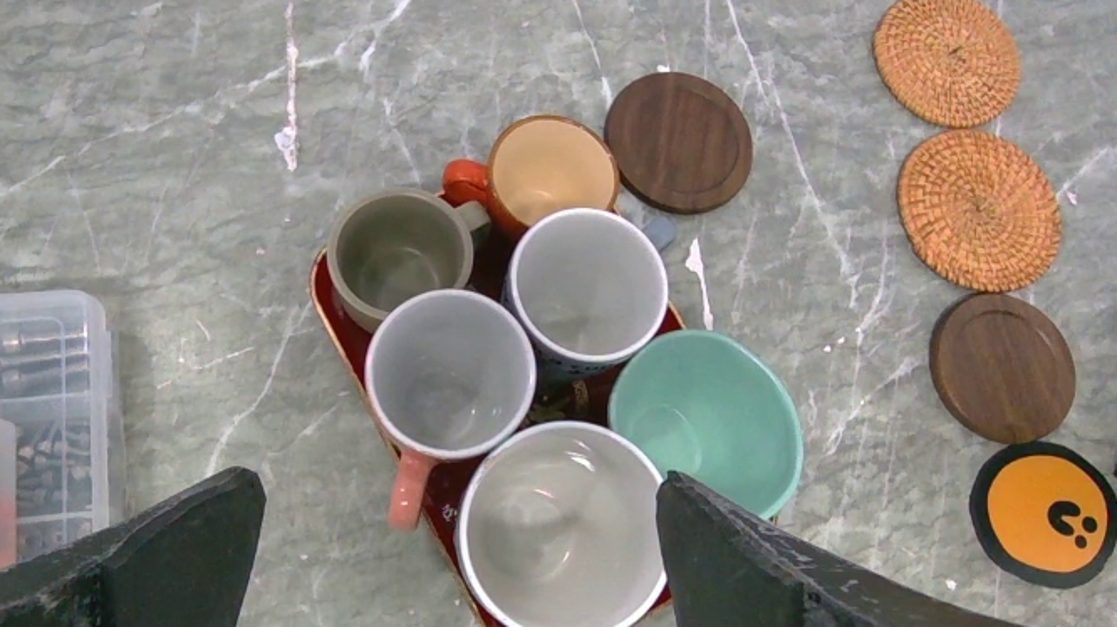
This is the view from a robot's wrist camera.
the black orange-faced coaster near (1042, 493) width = 9.0 cm.
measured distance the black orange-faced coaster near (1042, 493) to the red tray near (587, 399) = 27.1 cm.
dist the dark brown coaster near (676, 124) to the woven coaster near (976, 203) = 19.5 cm.
